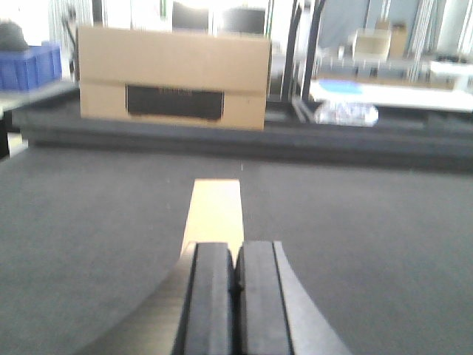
At full length, the package @ [179, 78] measures close to 46 centimetres.
The package @ [179, 78] measures 22 centimetres across.
The blue bin @ [28, 69] is at a depth of 154 centimetres.
A straight line from the blue bin @ [28, 69] to the package @ [179, 78] would be 97 centimetres long.
The distance from the camera to the package @ [179, 78] is 91 centimetres.
